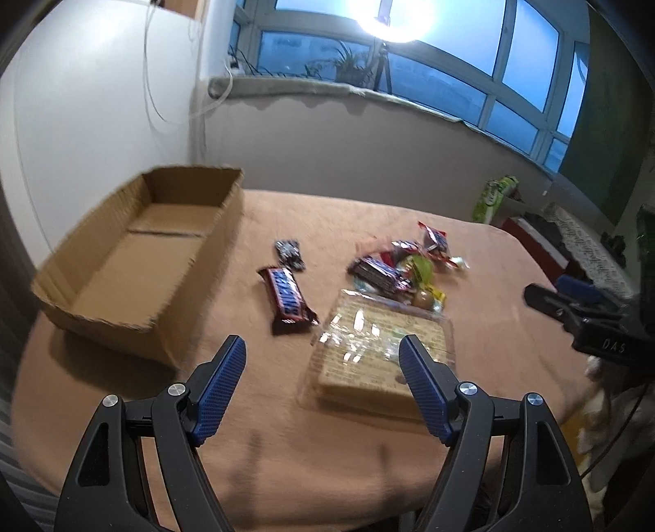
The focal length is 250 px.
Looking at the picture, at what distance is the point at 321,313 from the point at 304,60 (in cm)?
147.2

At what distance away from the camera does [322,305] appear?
0.24 m

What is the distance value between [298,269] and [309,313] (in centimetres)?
7.1

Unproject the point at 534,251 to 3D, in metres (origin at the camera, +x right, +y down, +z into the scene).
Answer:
(0.765, -0.073, 0.668)

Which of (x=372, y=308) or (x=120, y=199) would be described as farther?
(x=120, y=199)

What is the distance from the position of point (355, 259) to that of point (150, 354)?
24.2cm

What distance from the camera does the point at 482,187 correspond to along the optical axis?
0.85 metres

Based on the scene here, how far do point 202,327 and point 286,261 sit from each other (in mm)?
117

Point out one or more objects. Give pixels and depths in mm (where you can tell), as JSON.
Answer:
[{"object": "clear cracker pack", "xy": [380, 352]}, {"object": "table", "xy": [328, 451], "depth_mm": 143}]

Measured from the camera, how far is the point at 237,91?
573 millimetres

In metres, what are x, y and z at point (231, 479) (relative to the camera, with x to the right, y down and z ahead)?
(-0.060, 0.136, 0.115)

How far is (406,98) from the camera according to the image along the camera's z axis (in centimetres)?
122.9

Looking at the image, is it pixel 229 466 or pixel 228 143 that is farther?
pixel 228 143

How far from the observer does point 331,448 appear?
145mm

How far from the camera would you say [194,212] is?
319 mm

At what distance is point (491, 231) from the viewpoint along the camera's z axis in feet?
1.51

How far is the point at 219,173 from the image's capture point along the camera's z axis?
30.4 centimetres

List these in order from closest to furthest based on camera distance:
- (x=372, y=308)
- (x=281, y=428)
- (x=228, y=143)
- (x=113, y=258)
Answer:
1. (x=281, y=428)
2. (x=372, y=308)
3. (x=113, y=258)
4. (x=228, y=143)
